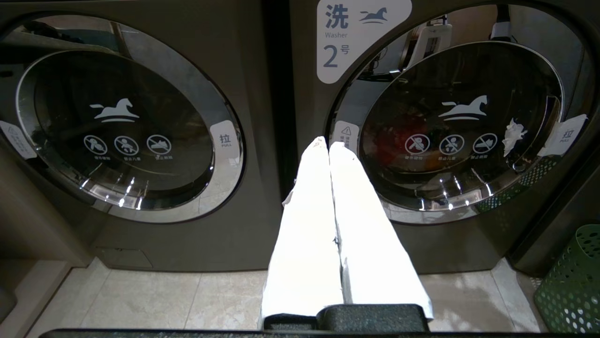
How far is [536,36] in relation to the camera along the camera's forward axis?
0.53 meters

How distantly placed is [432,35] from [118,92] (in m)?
0.62

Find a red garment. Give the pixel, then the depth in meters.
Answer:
(398, 141), 0.695 meters

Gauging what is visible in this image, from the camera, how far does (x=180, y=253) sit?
3.390 ft

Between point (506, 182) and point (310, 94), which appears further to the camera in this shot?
point (506, 182)

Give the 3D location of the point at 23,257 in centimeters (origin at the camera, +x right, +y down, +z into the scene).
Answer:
(-102.4, 32.5, 116.5)

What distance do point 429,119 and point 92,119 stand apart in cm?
74.3

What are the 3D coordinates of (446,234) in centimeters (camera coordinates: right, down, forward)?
(43.9, 18.5, 89.7)

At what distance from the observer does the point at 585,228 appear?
0.79m

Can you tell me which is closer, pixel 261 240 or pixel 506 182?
pixel 506 182

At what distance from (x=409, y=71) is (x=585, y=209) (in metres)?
0.67

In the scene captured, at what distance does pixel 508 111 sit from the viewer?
639mm

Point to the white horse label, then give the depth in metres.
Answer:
[361, 37], 0.537 metres

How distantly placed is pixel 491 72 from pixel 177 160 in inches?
27.87

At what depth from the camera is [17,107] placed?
2.214 ft

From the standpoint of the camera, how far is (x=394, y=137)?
0.69 m

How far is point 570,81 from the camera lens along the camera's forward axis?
0.58m

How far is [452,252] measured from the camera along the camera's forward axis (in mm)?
963

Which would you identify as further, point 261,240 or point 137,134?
point 261,240
